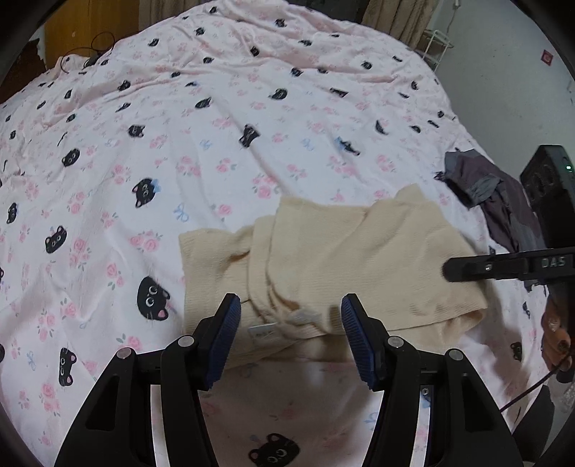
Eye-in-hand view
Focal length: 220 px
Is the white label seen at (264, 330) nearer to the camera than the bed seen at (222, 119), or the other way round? white label
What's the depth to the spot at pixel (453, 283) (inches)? 5.5
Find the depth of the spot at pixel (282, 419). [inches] 4.0
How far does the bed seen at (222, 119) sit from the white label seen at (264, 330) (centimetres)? 25.6
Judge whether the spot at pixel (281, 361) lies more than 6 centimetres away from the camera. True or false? True.
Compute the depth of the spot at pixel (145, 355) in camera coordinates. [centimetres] 6.8
